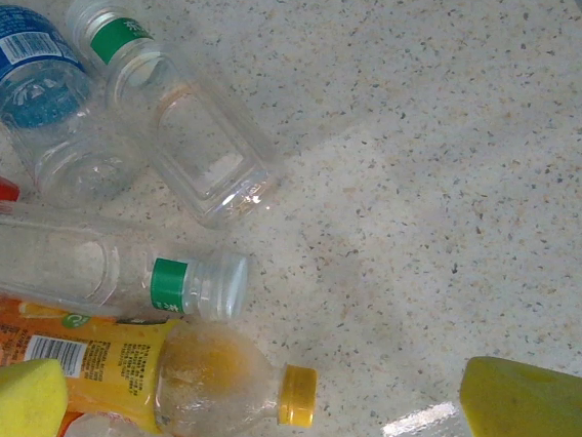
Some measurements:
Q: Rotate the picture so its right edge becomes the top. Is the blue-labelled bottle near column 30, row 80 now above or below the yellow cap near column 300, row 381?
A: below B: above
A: A
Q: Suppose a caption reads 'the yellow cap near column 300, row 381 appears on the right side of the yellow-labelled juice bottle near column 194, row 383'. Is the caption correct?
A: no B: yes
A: B
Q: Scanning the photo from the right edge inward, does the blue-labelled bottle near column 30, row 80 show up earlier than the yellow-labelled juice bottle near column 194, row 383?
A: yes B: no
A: B
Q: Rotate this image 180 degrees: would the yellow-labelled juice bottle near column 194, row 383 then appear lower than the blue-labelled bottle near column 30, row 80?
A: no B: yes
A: A
